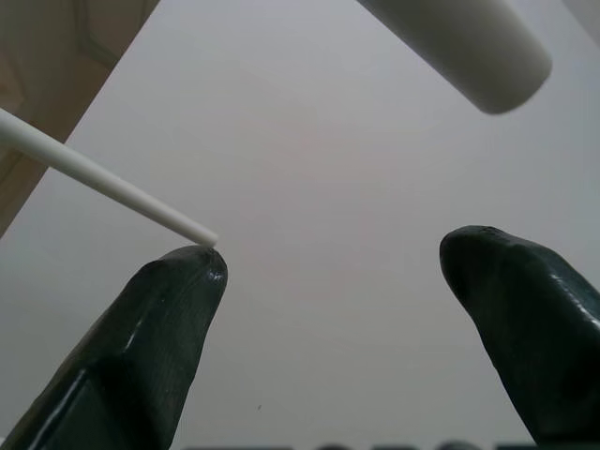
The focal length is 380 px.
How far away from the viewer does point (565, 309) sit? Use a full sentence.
Point (565, 309) has a depth from the camera of 2.4 inches.

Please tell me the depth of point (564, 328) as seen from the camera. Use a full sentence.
The scene depth at point (564, 328) is 2.4 inches.

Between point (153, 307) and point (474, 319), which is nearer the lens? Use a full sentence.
Of point (474, 319) and point (153, 307), nearest the camera position is point (153, 307).

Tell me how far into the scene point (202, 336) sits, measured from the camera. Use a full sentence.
The range from the camera to point (202, 336) is 3.3 inches.

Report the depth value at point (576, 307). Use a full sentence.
The image puts point (576, 307) at a depth of 2.4 inches.

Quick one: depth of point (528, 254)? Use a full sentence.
Point (528, 254) lies at roughly 2.9 inches from the camera.

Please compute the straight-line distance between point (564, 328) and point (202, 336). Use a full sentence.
The distance of point (564, 328) from point (202, 336) is about 2.7 inches.

